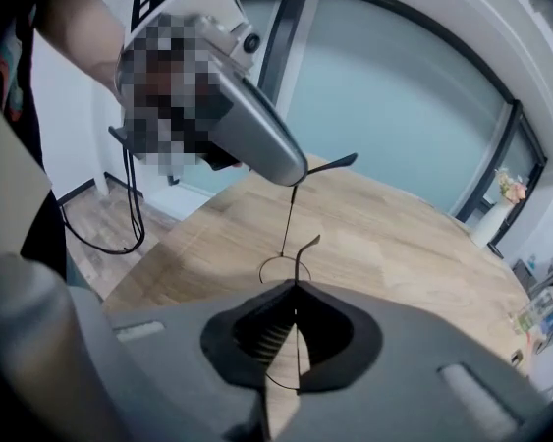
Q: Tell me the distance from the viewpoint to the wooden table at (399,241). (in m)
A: 0.246 metres from the camera.
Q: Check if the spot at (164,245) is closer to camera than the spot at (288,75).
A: yes
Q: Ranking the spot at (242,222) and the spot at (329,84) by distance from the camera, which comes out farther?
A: The spot at (329,84) is deeper.
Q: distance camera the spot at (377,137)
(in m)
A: It's about 0.726 metres away.
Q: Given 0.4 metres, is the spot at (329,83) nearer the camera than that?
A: no
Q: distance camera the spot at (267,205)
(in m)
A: Maybe 0.255 metres.
